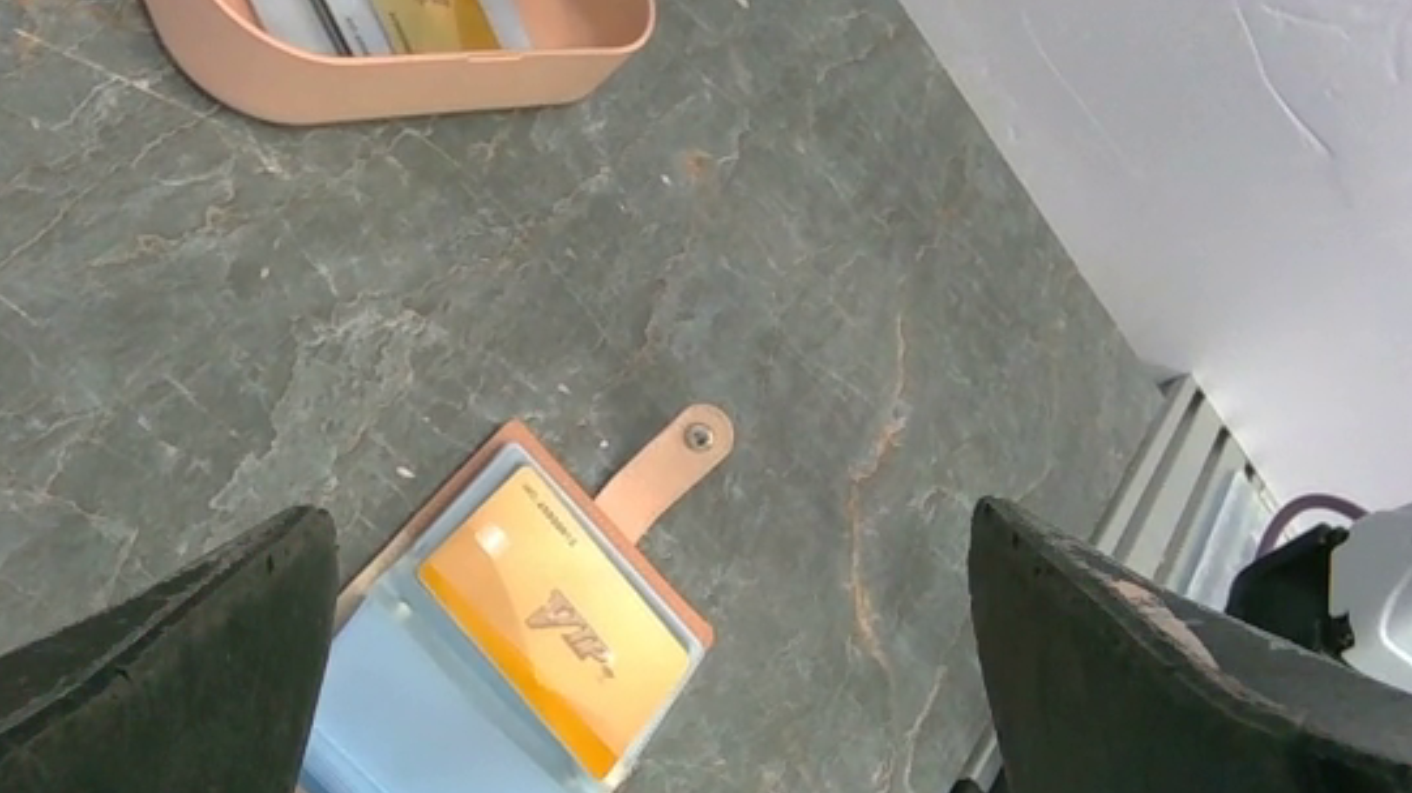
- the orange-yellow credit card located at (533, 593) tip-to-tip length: 86 mm
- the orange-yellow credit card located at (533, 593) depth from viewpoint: 344 mm
